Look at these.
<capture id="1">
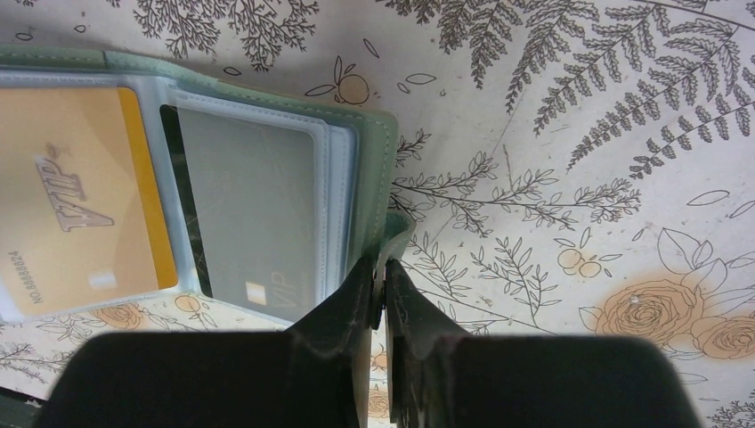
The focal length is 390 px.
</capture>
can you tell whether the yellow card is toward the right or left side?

Left

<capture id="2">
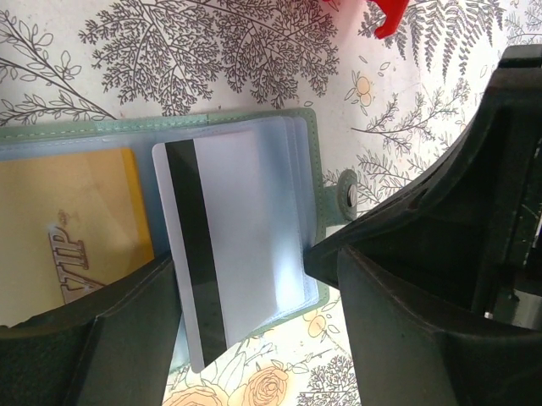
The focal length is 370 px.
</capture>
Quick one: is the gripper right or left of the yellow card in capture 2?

Right

